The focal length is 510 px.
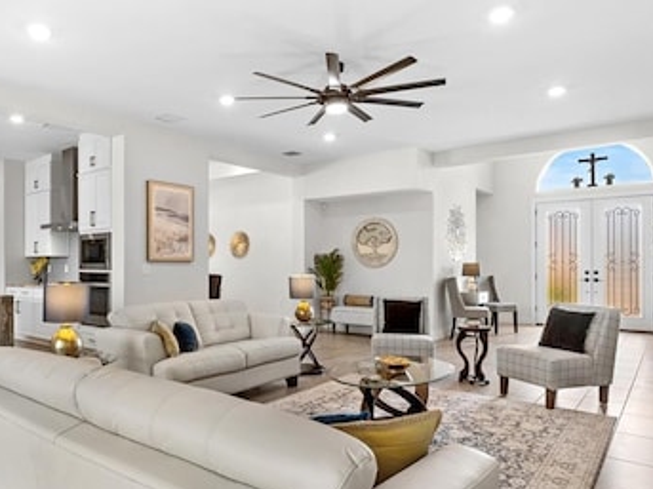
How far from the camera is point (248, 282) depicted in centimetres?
945

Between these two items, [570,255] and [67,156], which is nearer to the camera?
[67,156]

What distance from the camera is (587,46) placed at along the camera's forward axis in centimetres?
430

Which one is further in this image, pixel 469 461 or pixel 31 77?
pixel 31 77

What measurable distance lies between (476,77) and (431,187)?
3.26 metres

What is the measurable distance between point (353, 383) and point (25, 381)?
2088 mm

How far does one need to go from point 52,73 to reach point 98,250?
2.27 metres

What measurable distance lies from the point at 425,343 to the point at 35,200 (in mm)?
6166

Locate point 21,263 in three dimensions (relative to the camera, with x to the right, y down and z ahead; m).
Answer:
(-5.01, 0.31, 7.79)

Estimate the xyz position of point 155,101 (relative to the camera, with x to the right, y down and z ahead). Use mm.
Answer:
(-1747, -1433, 5050)

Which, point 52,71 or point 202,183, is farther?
point 202,183

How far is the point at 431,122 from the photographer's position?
6.34m

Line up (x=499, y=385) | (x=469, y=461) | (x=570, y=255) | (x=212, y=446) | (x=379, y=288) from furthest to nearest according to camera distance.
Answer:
(x=570, y=255), (x=379, y=288), (x=499, y=385), (x=469, y=461), (x=212, y=446)

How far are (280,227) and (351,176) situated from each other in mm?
1701

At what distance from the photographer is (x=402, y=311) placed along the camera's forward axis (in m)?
5.97

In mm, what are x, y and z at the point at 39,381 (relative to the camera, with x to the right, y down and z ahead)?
(-1125, 537, 1844)

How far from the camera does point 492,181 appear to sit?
1099 cm

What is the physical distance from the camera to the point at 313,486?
1.14 metres

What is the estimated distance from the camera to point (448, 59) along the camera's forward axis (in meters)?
4.39

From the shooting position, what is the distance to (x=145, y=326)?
443 cm

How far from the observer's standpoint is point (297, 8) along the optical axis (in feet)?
11.0

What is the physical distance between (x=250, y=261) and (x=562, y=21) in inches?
262

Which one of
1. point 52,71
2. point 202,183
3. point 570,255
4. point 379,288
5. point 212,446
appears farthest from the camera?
point 570,255
